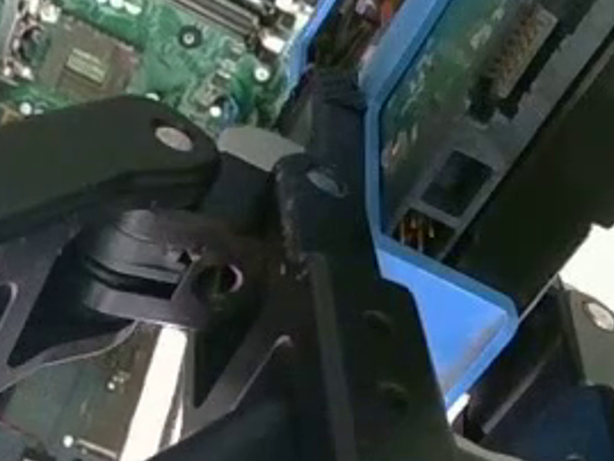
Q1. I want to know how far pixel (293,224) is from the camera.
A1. Pixel (293,224) sits about 4.3in away.

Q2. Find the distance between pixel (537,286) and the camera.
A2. That's 5.1in.

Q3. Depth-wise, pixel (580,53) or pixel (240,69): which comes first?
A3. It's pixel (580,53).

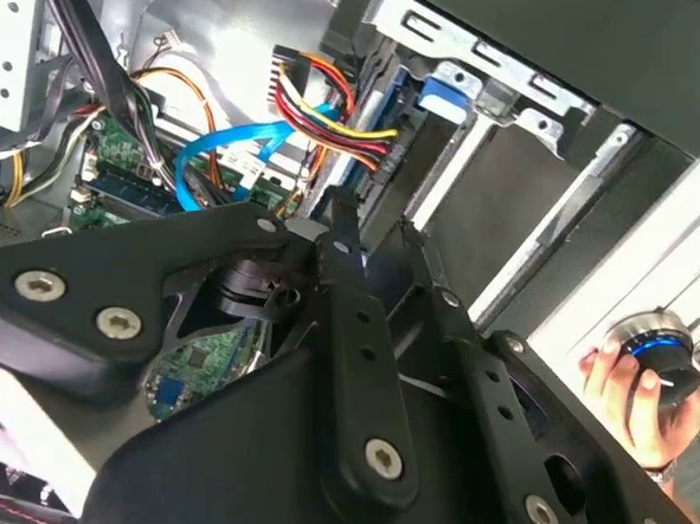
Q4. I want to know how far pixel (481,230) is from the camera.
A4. Pixel (481,230) sits about 10.8in away.

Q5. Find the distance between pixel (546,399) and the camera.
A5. That's 4.2in.

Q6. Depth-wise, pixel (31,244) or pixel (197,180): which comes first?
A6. It's pixel (31,244).

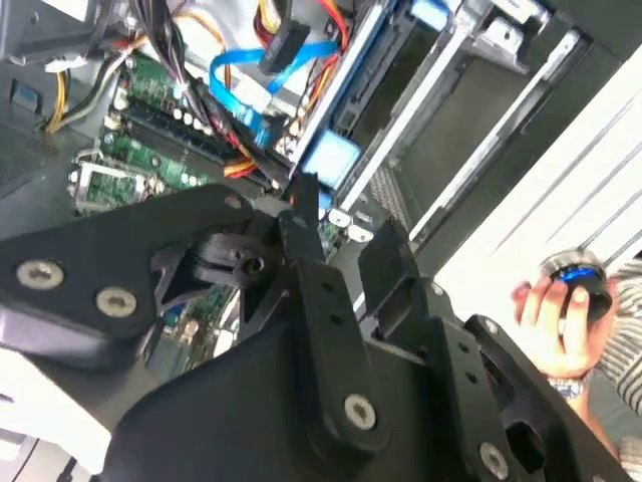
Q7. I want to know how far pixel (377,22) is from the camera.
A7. Pixel (377,22) sits about 7.4in away.

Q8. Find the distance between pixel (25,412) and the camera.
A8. That's 2.6in.

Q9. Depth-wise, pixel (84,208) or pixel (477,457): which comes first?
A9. It's pixel (477,457).

